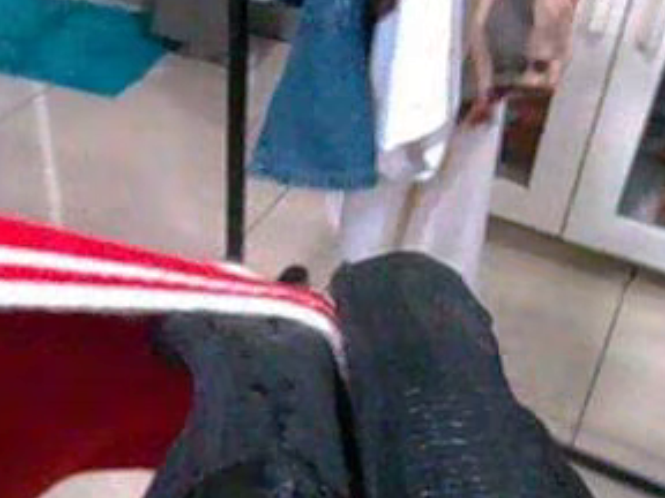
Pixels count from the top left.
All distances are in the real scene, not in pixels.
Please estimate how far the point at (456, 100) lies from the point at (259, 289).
0.574 m

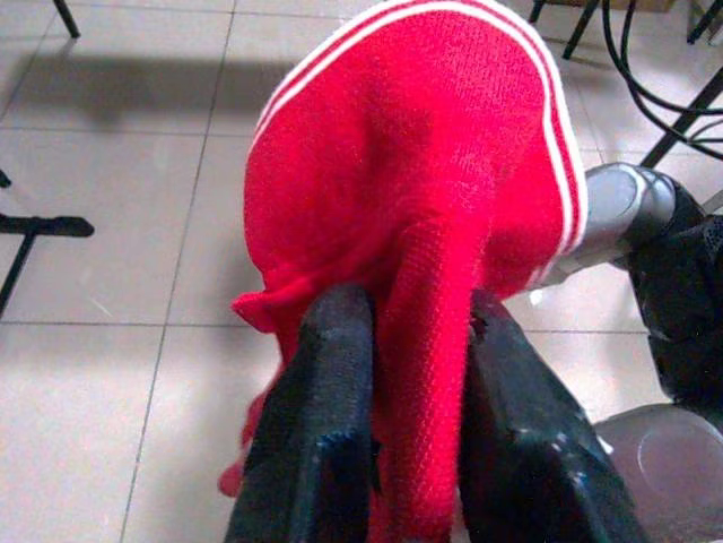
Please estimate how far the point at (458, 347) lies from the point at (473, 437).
0.012 m

